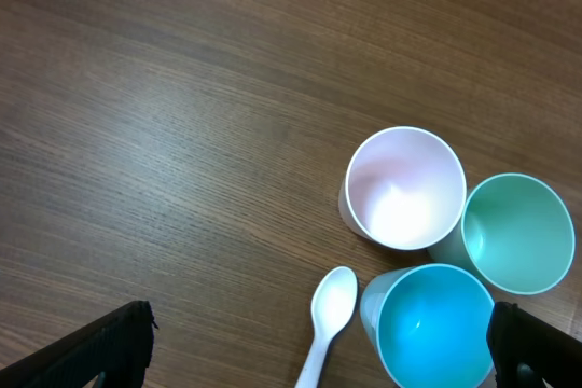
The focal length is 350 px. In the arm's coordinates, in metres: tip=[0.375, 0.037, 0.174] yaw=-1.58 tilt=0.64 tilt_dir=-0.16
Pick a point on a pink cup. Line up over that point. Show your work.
Pink cup: at (402, 194)
Spot straight below the gripper: (294, 279)
Gap right in the picture ≈ 0.087 m
Gap up in the picture ≈ 0.069 m
Picture right, in the arm's axes = (cos(yaw), sin(yaw)) = (cos(-1.58), sin(-1.58)) = (-0.009, -1.000)
Picture up, in the arm's axes = (-sin(yaw), cos(yaw)) = (1.000, -0.009)
Move = gap right · picture right + gap up · picture up = 0.087 · (-0.009, -1.000) + 0.069 · (1.000, -0.009) = (0.068, -0.088) m
Target = tip + move = (0.375, 0.037) + (0.068, -0.088) = (0.443, -0.051) m
Distance to move = √(0.068² + (-0.088)²) = 0.111 m
Already lined up (within 0.02 m)? 0.111 ≥ 0.02, so no
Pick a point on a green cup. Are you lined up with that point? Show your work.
Green cup: at (510, 243)
Spot straight below the gripper: (294, 279)
Gap right in the picture ≈ 0.162 m
Gap up in the picture ≈ 0.028 m
Picture right, in the arm's axes = (cos(yaw), sin(yaw)) = (cos(-1.58), sin(-1.58)) = (-0.009, -1.000)
Picture up, in the arm's axes = (-sin(yaw), cos(yaw)) = (1.000, -0.009)
Move = gap right · picture right + gap up · picture up = 0.162 · (-0.009, -1.000) + 0.028 · (1.000, -0.009) = (0.027, -0.162) m
Target = tip + move = (0.375, 0.037) + (0.027, -0.162) = (0.402, -0.125) m
Distance to move = √(0.027² + (-0.162)²) = 0.164 m
Lined up (within 0.02 m)? 0.164 ≥ 0.02, so no
